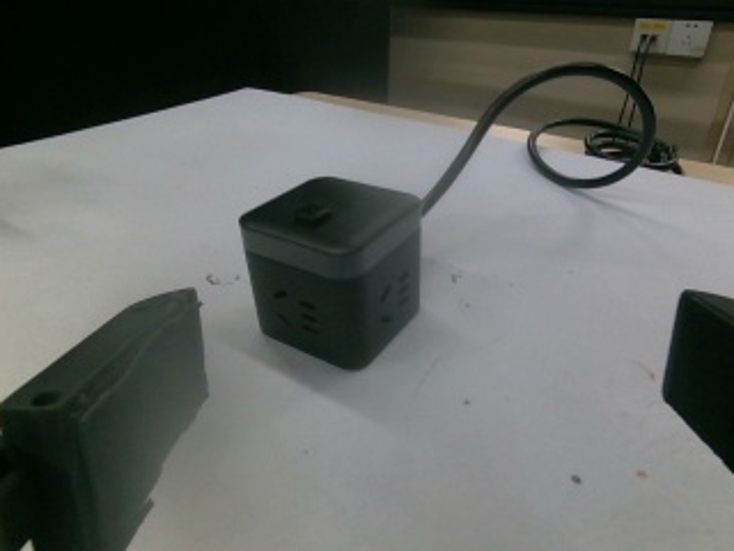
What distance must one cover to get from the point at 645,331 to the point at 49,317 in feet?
0.930

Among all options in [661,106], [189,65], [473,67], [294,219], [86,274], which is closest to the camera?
[294,219]

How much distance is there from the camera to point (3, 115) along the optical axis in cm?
67.8

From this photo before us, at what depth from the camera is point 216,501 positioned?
0.161 meters

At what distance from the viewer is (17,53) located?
678 mm

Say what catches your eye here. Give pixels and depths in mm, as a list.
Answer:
- cube (333, 269): 182 mm

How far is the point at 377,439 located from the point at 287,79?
1085 mm

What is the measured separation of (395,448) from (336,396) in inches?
1.34

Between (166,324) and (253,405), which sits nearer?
(166,324)

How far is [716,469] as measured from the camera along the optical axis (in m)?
0.158

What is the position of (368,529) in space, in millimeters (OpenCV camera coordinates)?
(0, 77, 150)

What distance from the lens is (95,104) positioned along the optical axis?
30.38 inches

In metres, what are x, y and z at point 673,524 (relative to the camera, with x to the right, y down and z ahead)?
(0.091, 0.074, 0.144)

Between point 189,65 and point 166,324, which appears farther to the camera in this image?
point 189,65

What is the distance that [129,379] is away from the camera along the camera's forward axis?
2.70 inches

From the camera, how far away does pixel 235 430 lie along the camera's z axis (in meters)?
0.185

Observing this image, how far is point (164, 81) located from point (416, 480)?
0.880 meters

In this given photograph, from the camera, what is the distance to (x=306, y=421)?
0.187 m
